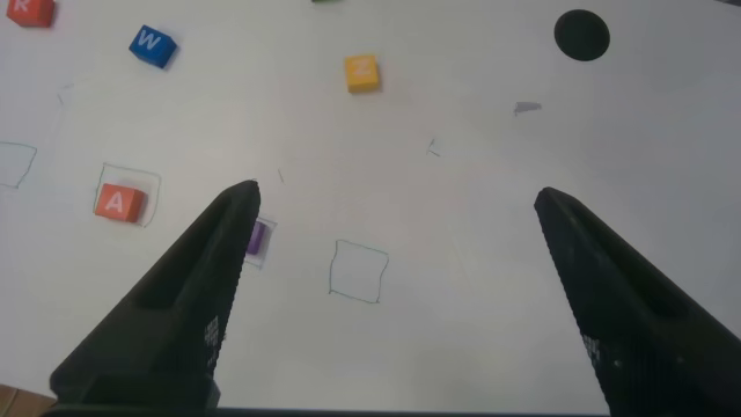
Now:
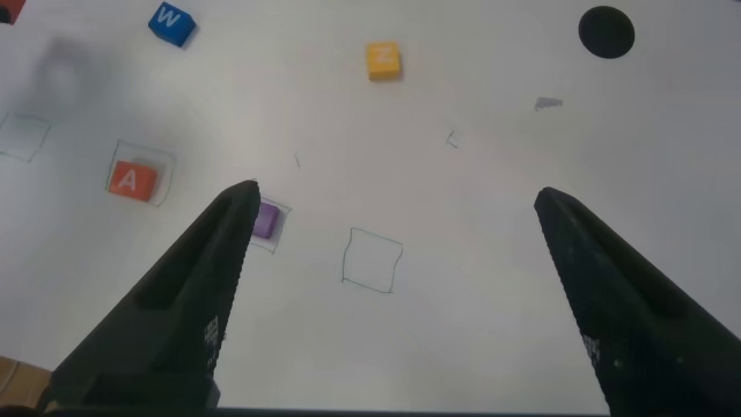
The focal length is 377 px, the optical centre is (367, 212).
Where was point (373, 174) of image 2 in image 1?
[356, 185]
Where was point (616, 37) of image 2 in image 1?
[591, 40]
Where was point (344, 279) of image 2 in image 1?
[331, 291]
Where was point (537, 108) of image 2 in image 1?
[516, 112]
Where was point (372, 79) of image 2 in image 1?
[352, 92]
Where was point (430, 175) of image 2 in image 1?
[412, 184]
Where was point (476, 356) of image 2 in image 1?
[465, 361]
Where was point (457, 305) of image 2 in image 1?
[445, 311]
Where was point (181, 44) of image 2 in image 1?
[163, 65]
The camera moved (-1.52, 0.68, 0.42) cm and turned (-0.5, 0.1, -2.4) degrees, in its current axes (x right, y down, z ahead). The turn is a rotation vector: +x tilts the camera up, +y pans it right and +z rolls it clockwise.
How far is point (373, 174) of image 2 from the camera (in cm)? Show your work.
Same point in image 1: (356, 185)
Lens distortion: small
Without the rotation = (356, 185) rotated by (0.5, -0.1, 2.4) degrees = (357, 181)
Parallax in x = 357 - 373 = -16 px
Pixels from centre = 357 - 367 = -10 px
Depth = (focal length * move right - pixels from centre * move ahead) / parallax = (377 * (-1.52) - (-10) * 0.42) / (-16) = (-573.04 - (-4.2)) / (-16) = -568.84 / (-16) = 35.6 cm
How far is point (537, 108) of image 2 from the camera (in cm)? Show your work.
Same point in image 1: (516, 112)
Lens distortion: small
Without the rotation = (516, 112) rotated by (0.5, -0.1, 2.4) degrees = (520, 115)
Parallax in x = 520 - 537 = -17 px
Pixels from centre = 520 - 367 = 153 px
Depth = (focal length * move right - pixels from centre * move ahead) / parallax = (377 * (-1.52) - 153 * 0.42) / (-17) = (-573.04 - 64.26) / (-17) = -637.3 / (-17) = 37.5 cm
